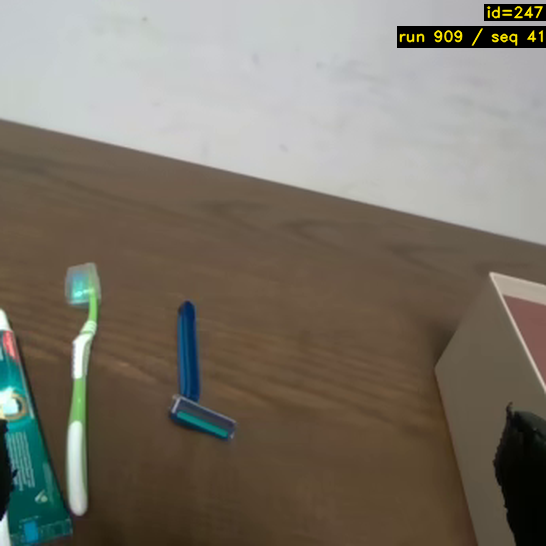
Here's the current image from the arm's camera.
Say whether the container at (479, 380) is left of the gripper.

no

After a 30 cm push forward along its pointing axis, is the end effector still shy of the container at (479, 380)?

no

